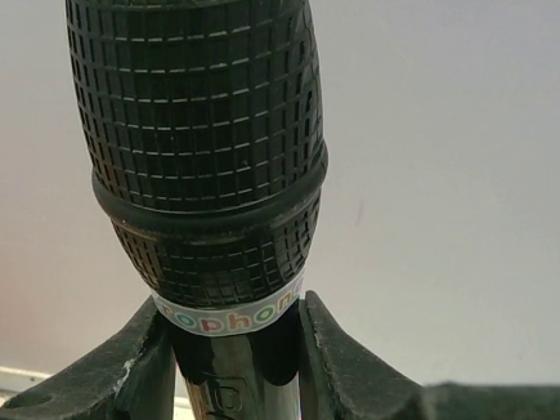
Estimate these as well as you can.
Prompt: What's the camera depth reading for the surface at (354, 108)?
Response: Roughly 13.6 inches

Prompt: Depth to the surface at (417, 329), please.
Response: Roughly 18.2 inches

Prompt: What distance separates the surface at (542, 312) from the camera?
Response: Roughly 16.6 inches

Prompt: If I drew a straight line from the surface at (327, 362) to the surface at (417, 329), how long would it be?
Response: Roughly 15.9 inches

